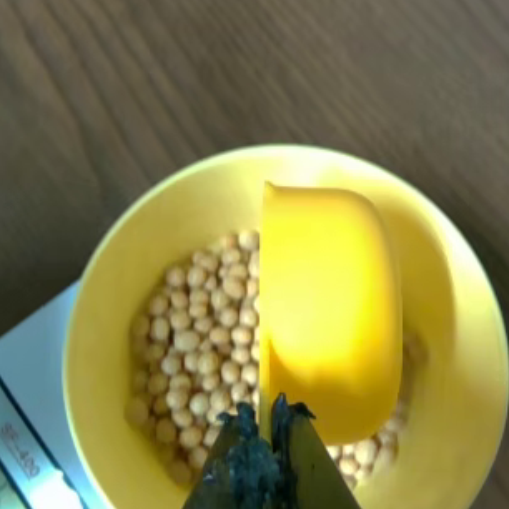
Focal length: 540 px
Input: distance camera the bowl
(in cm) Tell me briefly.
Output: 16.6 centimeters.
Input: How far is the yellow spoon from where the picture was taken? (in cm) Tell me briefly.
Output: 10.1 centimeters from the camera.
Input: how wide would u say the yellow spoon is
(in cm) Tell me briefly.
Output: 2.8 centimeters, roughly.
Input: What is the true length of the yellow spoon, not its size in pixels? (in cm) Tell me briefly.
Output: Somewhere around 5.2 centimeters.
